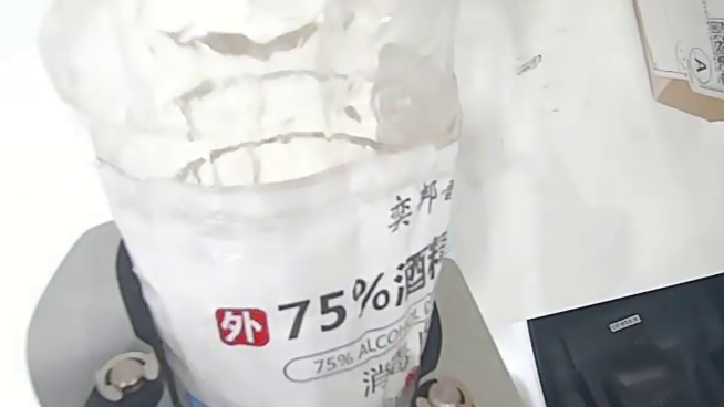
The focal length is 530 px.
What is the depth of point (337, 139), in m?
0.066
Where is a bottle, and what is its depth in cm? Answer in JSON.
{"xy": [251, 23], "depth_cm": 6.0}
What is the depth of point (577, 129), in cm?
27.2
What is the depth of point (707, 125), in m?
0.264
